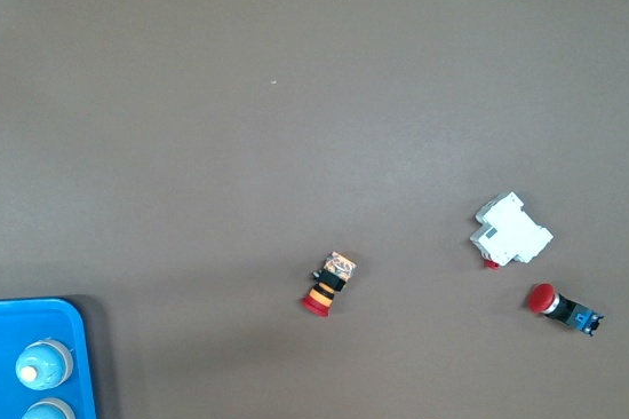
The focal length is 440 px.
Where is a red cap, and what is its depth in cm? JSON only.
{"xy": [541, 297], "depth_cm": 52.6}
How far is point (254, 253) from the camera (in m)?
0.561
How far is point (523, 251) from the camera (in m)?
0.515
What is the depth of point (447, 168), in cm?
53.8
